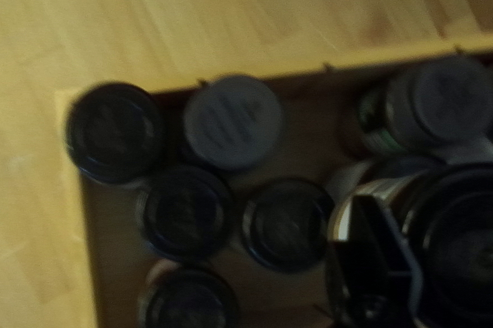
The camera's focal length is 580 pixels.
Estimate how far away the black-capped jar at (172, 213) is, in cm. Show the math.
True size ≈ 4.1 cm
Opposite edges: (136, 213), (233, 213)
Size in the image = 233 − 136 = 97 px
Distance = focal length × true size / size in the image = 580 × 4.1 / 97 = 24.5 cm
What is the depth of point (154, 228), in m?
0.249
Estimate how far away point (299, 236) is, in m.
0.259
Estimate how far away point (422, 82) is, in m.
0.262
